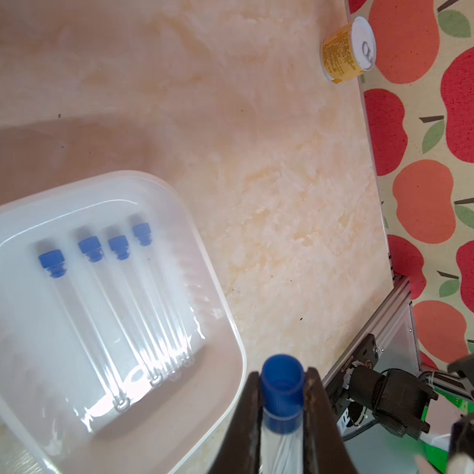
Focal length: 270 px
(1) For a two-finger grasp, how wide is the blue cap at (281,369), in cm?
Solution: 1.3
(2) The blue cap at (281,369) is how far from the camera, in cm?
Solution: 8.9
